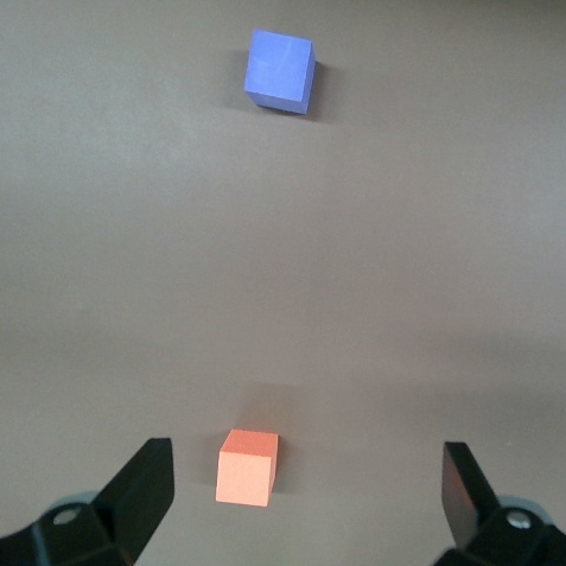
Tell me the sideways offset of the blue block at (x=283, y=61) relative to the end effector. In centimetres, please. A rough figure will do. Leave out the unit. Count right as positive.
-5

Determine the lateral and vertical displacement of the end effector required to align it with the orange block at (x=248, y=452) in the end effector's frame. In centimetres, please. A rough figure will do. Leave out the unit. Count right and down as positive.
-9, 18

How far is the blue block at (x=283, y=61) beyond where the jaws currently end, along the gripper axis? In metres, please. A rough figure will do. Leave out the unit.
0.32

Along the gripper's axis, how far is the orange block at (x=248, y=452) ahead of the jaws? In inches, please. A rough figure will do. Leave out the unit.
14

